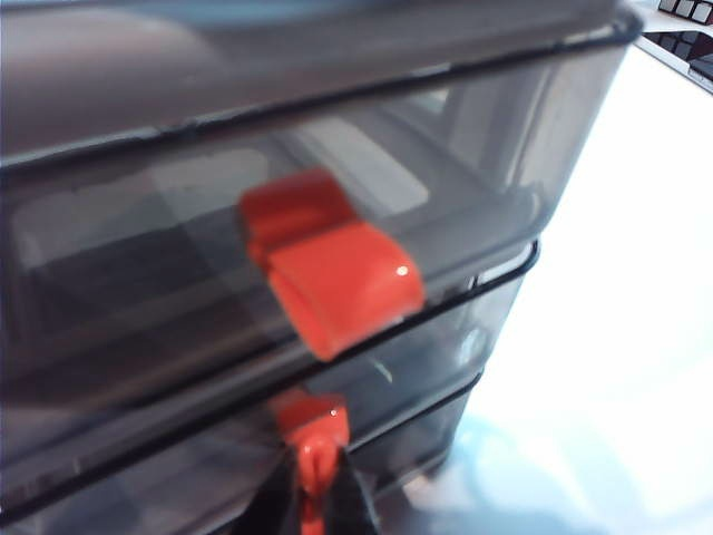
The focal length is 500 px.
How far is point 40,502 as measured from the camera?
10.1 centimetres

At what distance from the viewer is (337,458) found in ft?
0.303

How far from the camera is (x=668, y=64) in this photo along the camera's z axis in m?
0.446

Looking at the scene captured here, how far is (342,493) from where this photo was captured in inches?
3.26

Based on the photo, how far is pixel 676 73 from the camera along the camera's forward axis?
0.439 meters
